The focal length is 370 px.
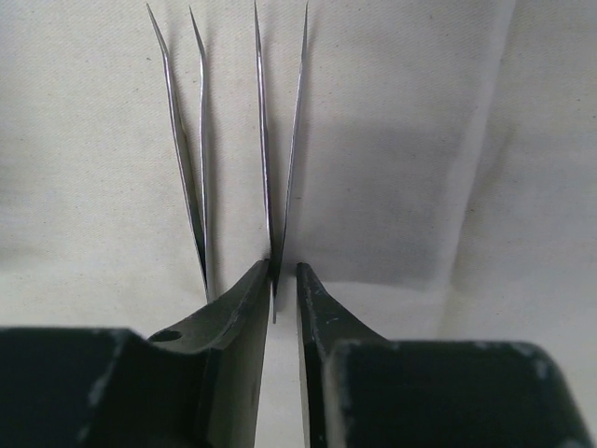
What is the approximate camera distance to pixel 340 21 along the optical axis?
4.06 inches

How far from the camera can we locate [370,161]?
124mm

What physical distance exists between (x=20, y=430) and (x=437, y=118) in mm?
120

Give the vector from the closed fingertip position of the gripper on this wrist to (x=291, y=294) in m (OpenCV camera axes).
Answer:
(0.004, 0.011, 0.007)

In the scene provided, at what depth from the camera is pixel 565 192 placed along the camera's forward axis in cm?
12.6

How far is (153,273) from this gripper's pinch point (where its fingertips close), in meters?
0.055

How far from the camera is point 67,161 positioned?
0.425 feet

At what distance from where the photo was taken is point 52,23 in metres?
0.107

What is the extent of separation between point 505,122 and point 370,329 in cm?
8.2

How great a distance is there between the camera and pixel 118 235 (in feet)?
0.476

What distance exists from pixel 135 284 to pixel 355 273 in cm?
9.5

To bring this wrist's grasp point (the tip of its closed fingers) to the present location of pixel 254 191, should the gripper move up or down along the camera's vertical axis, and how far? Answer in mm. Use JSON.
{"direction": "up", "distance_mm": 30}

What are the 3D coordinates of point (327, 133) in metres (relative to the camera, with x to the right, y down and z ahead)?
(0.010, -0.030, 0.120)

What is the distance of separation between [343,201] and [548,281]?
9.1 centimetres

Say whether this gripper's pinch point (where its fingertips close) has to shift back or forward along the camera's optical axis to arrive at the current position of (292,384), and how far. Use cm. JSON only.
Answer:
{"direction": "forward", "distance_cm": 3.8}

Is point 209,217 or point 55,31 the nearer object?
point 55,31

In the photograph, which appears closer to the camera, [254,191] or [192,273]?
[254,191]

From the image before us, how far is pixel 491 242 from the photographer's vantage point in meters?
0.138

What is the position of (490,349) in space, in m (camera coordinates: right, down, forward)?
(0.018, 0.011, 0.033)

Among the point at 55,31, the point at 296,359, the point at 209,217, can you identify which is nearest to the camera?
the point at 55,31

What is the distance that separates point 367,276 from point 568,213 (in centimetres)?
7.6

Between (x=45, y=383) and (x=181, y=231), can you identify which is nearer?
(x=45, y=383)

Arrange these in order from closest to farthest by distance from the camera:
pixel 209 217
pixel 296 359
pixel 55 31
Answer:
pixel 55 31 < pixel 209 217 < pixel 296 359

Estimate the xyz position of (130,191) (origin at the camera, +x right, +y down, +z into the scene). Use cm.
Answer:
(-6.2, -1.3, 13.5)

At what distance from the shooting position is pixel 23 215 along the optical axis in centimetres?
14.3

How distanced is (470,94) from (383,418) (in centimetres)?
10.8

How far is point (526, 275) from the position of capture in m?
0.145
